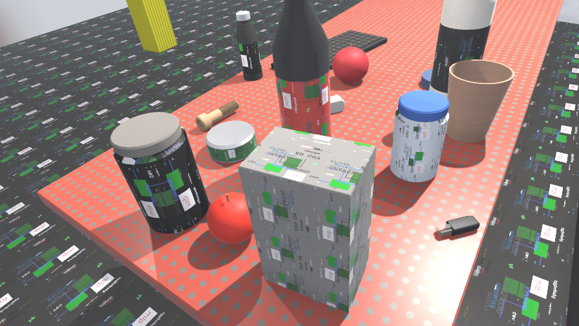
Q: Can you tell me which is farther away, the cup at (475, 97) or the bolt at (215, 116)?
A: bolt
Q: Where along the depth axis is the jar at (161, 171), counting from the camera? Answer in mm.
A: 398
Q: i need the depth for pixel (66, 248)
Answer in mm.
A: 1344
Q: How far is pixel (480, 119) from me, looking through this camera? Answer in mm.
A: 524
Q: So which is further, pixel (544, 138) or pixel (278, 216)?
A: pixel (544, 138)
